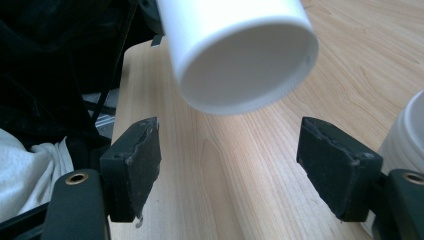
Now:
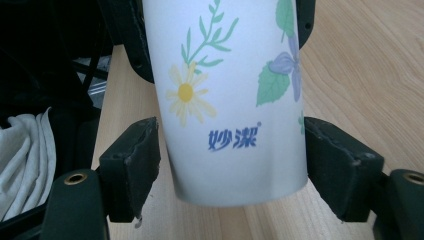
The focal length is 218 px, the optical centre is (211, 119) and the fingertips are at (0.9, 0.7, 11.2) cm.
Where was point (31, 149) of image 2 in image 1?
[54, 170]
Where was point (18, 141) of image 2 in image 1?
[45, 163]
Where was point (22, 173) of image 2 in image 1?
[49, 189]
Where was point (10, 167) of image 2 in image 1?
[41, 183]
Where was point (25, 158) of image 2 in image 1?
[50, 177]
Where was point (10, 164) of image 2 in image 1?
[40, 181]
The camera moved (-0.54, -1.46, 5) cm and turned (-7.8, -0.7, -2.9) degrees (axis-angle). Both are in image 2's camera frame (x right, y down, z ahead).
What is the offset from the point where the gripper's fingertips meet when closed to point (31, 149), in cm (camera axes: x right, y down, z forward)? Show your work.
In image 1: (54, 170)
Lens distortion: small
Corrected for the turn = (54, 170) rotated by (7.8, 0.7, 2.9) degrees = (59, 132)
Shift in x = 59 − 31 = 28 px
Pixels from centre = 59 − 211 = -152 px
Depth = (focal length × move right − pixels from centre × move ahead) / shift = (218 × (-0.54) − (-152) × 5) / 28 = (-117.72 − (-760)) / 28 = 642.28 / 28 = 22.9 cm
Right of the camera ≈ -19.1 cm
Down from the camera ≈ 3.2 cm
From the fingertips = (right, down, depth) − fingertips = (-19.1, 3.2, 22.9) − (0.9, 0.7, 11.2) = (-20.0, 2.5, 11.7) cm
Would closing now pinch that exact spot? no
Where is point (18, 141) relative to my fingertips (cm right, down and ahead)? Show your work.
In image 1: (45, 163)
Lens distortion: small
Corrected for the turn = (45, 163) rotated by (7.8, 0.7, 2.9) degrees = (50, 124)
Shift in x = 50 − 18 = 32 px
Pixels from centre = 50 − 211 = -161 px
Depth = (focal length × move right − pixels from centre × move ahead) / shift = (218 × (-0.54) − (-161) × 5) / 32 = (-117.72 − (-805)) / 32 = 687.28 / 32 = 21.5 cm
Right of the camera ≈ -19.2 cm
Down from the camera ≈ 2.2 cm
From the fingertips = (right, down, depth) − fingertips = (-19.2, 2.2, 21.5) − (0.9, 0.7, 11.2) = (-20.1, 1.5, 10.3) cm
Would closing now pinch that exact spot? no
